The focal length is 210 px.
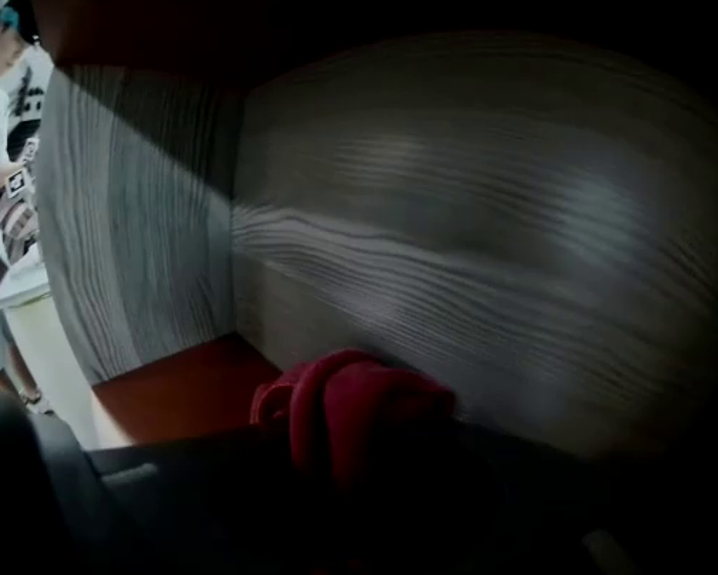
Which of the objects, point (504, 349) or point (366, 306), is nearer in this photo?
point (504, 349)

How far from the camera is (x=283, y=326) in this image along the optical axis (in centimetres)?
13.0

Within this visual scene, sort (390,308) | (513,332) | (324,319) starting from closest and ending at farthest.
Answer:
(513,332) → (390,308) → (324,319)

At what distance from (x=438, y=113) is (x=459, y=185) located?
2.8cm

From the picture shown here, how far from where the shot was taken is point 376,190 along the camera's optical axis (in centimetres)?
8.0

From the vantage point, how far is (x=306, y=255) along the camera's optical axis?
107 mm

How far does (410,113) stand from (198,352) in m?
0.20

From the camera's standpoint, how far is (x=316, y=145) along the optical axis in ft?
0.30

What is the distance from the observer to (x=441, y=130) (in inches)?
2.45

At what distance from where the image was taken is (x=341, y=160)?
0.09 metres

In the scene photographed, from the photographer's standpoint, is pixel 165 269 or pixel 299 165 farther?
pixel 165 269

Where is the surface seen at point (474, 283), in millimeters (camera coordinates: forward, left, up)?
(67, -39, 1)

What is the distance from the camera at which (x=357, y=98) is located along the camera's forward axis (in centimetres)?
7.5

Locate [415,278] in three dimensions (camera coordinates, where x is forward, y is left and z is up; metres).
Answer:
(0.078, -0.021, 0.004)

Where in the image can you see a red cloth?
(351, 414)

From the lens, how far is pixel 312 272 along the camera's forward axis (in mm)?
107

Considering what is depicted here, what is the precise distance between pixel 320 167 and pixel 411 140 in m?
0.04

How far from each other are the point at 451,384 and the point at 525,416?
3.3cm

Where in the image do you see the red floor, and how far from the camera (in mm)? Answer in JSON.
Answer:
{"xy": [182, 383], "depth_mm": 117}
